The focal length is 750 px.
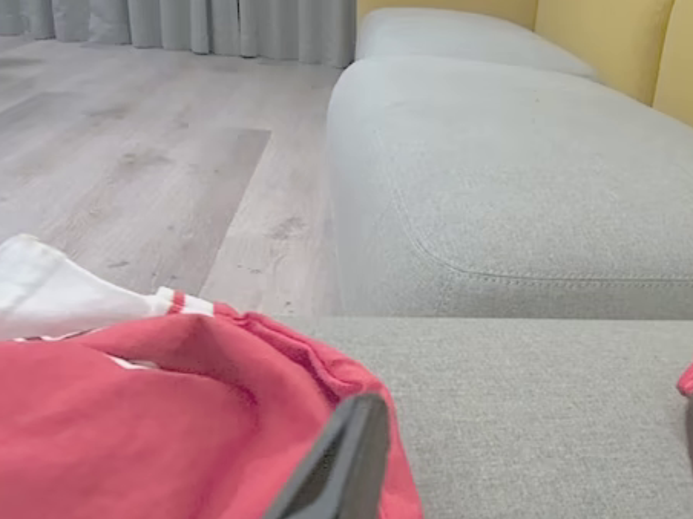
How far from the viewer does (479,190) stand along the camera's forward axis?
707 millimetres

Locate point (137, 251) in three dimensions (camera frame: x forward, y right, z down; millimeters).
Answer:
(1469, -360, -8)

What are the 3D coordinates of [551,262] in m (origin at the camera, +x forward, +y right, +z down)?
(0.594, 0.164, 0.001)

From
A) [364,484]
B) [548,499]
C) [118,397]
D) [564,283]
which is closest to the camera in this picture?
[364,484]

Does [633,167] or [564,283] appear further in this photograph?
[633,167]

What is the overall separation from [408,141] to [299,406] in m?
0.69

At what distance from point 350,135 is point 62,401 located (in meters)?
0.95

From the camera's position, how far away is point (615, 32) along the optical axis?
1.79 meters

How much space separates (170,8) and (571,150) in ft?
10.02

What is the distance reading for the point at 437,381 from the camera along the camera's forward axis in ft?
1.10

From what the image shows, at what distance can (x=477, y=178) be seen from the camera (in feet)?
2.43

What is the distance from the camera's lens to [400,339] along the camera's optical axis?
0.39 m

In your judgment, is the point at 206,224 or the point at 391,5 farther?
the point at 391,5

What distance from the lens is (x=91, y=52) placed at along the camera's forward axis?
3.40 metres

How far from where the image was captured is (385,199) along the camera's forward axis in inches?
30.49

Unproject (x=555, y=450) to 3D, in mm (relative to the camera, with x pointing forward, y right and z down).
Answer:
(276, 79, 74)

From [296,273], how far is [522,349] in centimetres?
104.0

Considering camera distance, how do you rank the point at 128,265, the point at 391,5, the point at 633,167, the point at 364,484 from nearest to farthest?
the point at 364,484
the point at 633,167
the point at 128,265
the point at 391,5

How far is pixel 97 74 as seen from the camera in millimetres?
2994

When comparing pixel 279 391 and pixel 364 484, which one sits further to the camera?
pixel 279 391

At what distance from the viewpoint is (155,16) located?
11.765 ft

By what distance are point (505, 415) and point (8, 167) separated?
1.79 metres

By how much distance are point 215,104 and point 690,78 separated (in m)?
1.64
